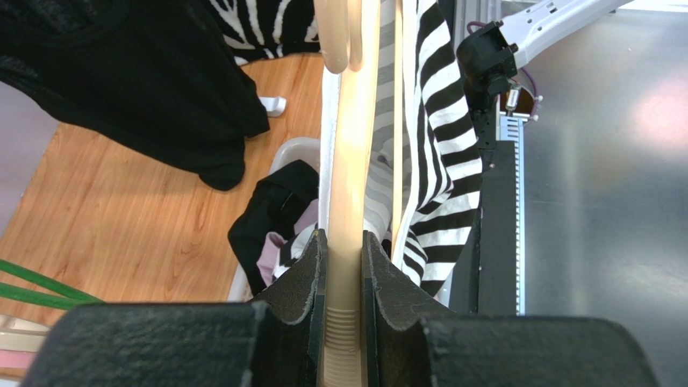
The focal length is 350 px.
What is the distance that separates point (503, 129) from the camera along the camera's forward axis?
0.613 metres

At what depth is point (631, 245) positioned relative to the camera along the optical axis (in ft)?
1.742

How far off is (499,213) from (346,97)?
19.47 inches

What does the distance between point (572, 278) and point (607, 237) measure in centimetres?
9.2

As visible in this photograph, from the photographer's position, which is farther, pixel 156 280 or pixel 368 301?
pixel 156 280

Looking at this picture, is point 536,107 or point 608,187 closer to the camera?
point 608,187

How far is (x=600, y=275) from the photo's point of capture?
20.41 inches

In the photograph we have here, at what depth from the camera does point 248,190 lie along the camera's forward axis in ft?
1.982

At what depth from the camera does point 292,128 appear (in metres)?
0.642

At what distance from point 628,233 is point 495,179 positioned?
0.213 m

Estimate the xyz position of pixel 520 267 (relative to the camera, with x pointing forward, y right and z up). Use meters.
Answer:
(0.529, 0.261, -0.107)

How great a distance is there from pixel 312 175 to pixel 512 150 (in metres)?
0.350

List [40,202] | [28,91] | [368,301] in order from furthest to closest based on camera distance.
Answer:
[40,202] > [28,91] > [368,301]

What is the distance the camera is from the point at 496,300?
0.514 metres

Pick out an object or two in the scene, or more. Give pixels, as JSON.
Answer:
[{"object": "cream hanger", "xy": [349, 162]}]

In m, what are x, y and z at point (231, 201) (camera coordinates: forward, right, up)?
(0.598, -0.202, -0.008)

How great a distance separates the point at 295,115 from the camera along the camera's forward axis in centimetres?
65.1

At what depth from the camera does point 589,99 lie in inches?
24.63
